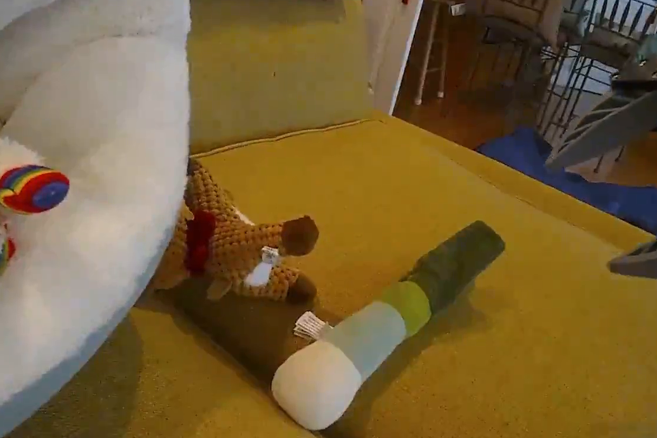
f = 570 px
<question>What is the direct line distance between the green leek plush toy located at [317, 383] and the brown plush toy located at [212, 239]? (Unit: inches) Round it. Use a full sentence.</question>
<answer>The distance from the green leek plush toy located at [317, 383] to the brown plush toy located at [212, 239] is 6 inches.</answer>
